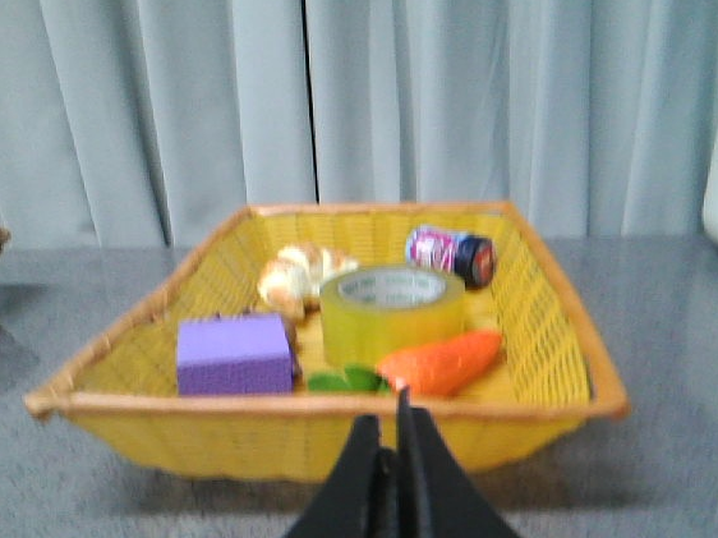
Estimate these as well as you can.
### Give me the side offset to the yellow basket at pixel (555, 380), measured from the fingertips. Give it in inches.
Something like 3.7 in to the right.

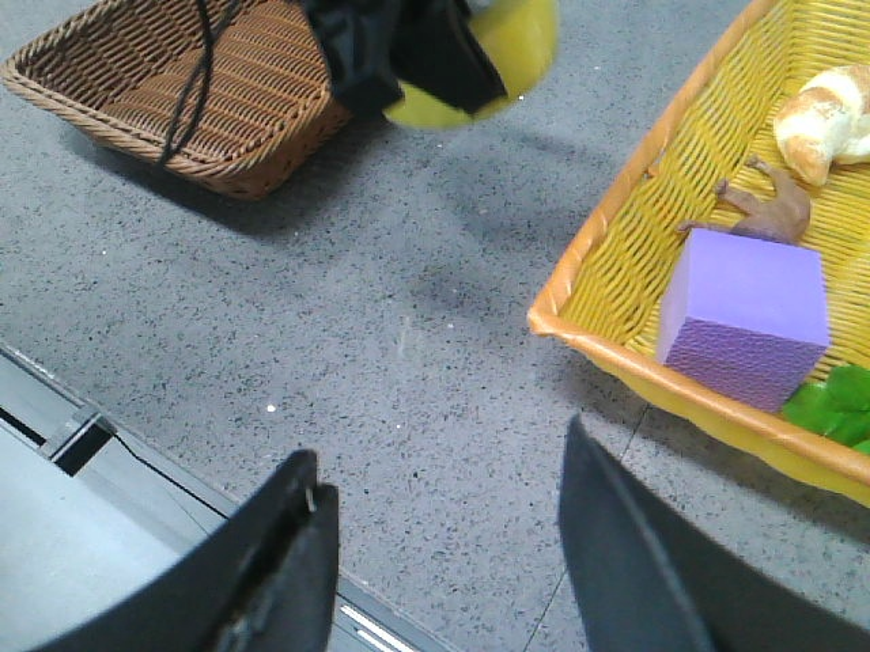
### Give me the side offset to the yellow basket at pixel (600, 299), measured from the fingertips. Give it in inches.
Something like 3.2 in to the right.

